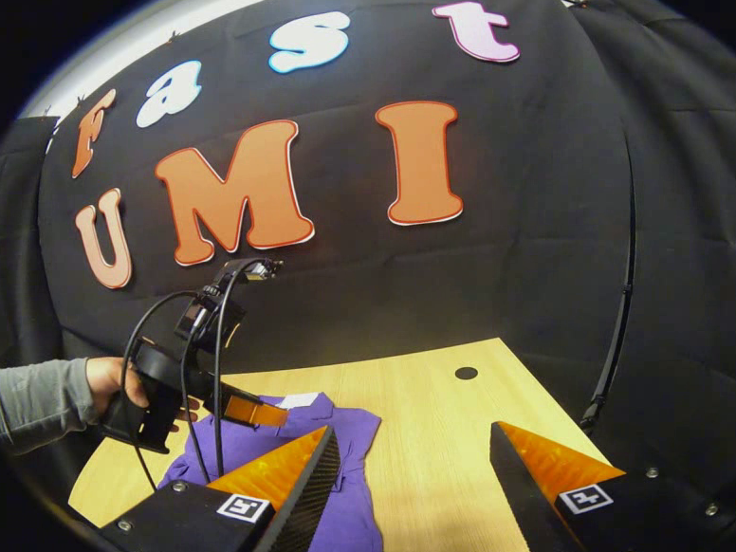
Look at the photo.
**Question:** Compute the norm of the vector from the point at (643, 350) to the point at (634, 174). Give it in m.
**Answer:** 0.544 meters.

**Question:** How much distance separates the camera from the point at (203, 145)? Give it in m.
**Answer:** 0.543 meters.

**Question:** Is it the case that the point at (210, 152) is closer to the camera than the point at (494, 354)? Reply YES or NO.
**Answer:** YES.

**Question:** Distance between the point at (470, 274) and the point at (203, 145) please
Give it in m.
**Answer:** 0.703 meters.

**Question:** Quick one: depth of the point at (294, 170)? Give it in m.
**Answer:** 0.574 meters.

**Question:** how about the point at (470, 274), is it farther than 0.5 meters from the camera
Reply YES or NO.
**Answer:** YES.

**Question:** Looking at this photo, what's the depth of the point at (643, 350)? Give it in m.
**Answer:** 0.567 meters.

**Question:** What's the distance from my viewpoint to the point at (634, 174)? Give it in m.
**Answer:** 0.492 meters.

